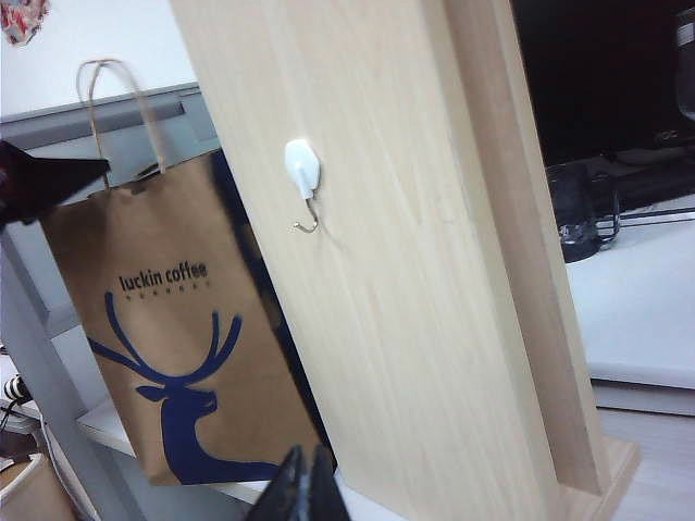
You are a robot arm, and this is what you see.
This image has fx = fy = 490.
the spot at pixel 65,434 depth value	73.8 cm.
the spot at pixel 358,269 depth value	29.4 cm.
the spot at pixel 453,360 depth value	26.7 cm.
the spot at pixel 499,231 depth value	28.3 cm.
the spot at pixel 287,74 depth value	27.4 cm.
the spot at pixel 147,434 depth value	49.0 cm.
